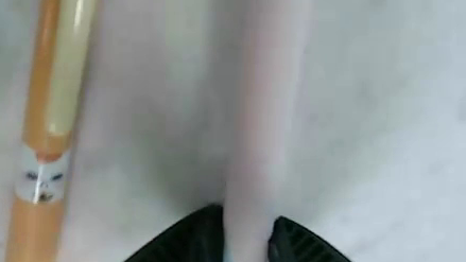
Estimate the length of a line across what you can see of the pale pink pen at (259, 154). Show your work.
Real size ≈ 1.3 cm
Edge pixels: (233, 150), (284, 158)
Apparent size = √((284 - 233)² + (158 - 150)²) = 52 px
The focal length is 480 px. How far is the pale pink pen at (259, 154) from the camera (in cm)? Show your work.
Depth = focal length · real size / apparent size = 480 · 1.3 / 52 = 12.0 cm
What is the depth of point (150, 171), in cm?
13.3
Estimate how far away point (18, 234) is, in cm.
12.8
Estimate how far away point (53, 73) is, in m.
0.11
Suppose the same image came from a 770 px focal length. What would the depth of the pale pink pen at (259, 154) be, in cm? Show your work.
Depth = focal length · real size / apparent size = 770 · 1.3 / 52 = 19.2 cm
